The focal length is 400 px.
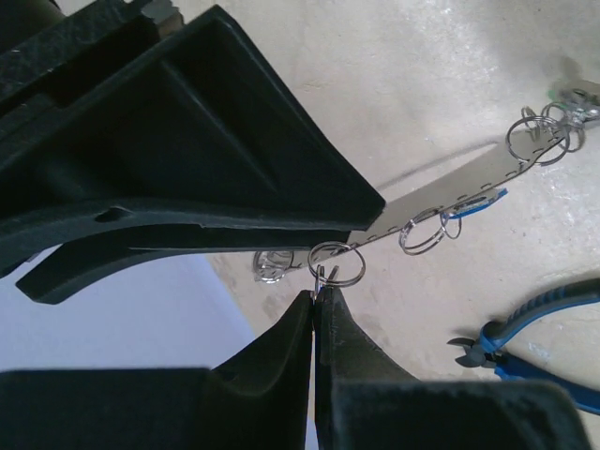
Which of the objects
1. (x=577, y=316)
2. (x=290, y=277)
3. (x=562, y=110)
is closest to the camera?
(x=562, y=110)

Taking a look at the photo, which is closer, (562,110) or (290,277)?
(562,110)

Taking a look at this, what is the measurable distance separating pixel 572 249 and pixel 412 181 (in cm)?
12.7

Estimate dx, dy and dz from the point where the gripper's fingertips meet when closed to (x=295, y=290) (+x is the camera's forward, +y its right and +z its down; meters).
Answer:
(0.375, -0.012, 0.058)

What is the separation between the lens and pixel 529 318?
0.279m

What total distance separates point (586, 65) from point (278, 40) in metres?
0.243

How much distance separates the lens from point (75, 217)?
0.105m

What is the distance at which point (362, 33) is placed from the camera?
0.297 meters

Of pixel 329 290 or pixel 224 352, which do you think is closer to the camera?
pixel 329 290

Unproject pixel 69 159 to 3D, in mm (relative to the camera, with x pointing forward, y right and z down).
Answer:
(110, -59, -17)

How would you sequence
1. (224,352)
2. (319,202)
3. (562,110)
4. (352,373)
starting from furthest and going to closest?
(224,352) > (562,110) > (319,202) > (352,373)

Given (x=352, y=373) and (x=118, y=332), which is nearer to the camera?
(x=352, y=373)

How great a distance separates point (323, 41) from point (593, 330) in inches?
11.82

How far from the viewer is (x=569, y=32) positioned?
20.6 centimetres

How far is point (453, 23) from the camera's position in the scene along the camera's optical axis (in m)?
0.248

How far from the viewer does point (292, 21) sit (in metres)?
0.338

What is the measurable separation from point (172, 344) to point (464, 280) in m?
0.481

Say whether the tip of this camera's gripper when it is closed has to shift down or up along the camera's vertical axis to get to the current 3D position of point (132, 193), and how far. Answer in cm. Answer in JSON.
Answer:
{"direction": "up", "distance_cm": 3.4}

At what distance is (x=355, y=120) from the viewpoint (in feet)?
1.101

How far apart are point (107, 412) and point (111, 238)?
135 millimetres

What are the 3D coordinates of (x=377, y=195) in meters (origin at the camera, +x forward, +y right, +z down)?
(0.135, 0.027, -0.010)

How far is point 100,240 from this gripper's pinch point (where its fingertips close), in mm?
84

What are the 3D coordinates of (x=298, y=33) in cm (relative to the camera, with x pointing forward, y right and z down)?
(33.9, 0.0, -16.0)

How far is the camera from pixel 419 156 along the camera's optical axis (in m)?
0.308

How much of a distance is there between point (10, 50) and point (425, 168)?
0.263 m

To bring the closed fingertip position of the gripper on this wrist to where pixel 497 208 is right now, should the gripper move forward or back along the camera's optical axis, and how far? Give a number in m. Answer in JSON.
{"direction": "forward", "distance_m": 0.132}

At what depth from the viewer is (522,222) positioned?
0.270 meters
